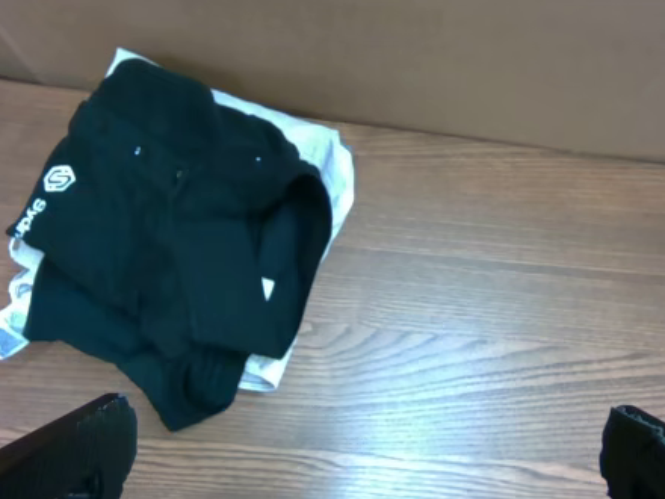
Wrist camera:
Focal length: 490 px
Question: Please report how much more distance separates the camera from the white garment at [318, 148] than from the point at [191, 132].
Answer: 74 millimeters

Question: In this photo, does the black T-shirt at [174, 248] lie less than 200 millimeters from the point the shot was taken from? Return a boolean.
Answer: False

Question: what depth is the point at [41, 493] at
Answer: 73 millimeters

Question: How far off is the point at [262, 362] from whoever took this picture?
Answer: 426 millimeters

